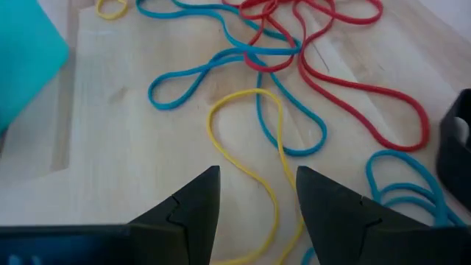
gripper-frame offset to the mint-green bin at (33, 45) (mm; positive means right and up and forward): [-143, 58, 67]
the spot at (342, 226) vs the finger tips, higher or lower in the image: lower
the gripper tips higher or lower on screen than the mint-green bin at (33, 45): lower
